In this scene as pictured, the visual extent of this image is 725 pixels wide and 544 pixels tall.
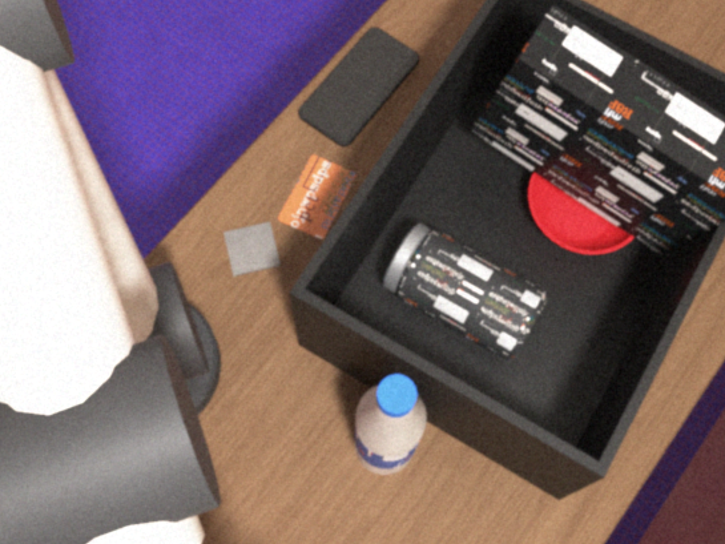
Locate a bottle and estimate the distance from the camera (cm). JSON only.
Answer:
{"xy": [389, 424], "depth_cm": 74.4}

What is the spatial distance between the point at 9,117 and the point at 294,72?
130.4cm

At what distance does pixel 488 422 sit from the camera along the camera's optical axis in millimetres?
799

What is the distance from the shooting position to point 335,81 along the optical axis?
3.445 ft

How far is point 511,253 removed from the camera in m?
0.990

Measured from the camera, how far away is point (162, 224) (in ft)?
5.477

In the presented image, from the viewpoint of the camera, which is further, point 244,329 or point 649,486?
point 649,486

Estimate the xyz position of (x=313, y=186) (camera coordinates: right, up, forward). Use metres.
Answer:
(-0.053, 0.092, 1.014)

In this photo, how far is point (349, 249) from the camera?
882 mm

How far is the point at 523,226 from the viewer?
39.41 inches

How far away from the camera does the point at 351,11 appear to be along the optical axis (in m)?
1.827

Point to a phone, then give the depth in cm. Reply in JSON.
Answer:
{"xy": [358, 87], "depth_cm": 104.8}

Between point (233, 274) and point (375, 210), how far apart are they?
17.6cm

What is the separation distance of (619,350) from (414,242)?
24.5cm

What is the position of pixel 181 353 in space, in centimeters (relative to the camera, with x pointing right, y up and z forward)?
(-15.4, -6.9, 80.4)

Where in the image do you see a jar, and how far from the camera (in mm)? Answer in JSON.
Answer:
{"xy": [464, 290], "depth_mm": 893}

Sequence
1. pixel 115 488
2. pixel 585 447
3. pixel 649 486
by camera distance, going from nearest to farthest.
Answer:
pixel 115 488 → pixel 585 447 → pixel 649 486

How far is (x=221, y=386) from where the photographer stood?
94.0 centimetres

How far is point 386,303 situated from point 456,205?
136mm

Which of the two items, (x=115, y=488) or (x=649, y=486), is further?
(x=649, y=486)

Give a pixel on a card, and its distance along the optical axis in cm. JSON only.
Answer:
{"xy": [317, 197], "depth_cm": 101.0}
